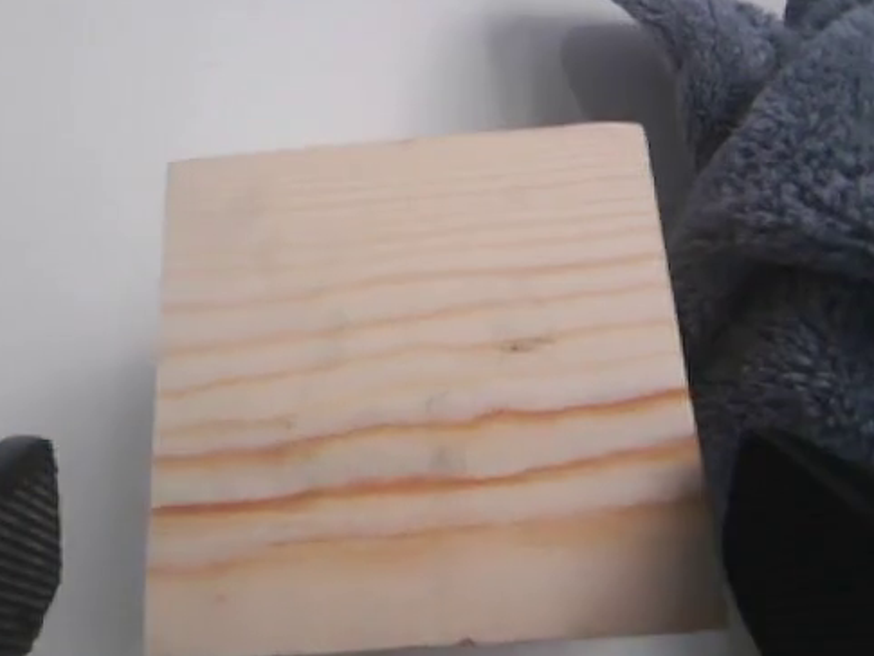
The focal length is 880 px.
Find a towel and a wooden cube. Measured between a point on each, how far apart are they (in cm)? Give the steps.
Towel: at (840, 247), depth ≈ 14.6 cm
Wooden cube: at (418, 417), depth ≈ 13.2 cm
Gap across the image ≈ 7.4 cm
Depth gap = 14.6 − 13.2 = 1.4 cm
Straight-line distance = √(gap across the image² + depth gap²) = √(7.4² + 1.4²) = 7.5 cm
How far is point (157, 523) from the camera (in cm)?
13.0
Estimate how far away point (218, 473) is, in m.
0.132
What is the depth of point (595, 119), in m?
0.234
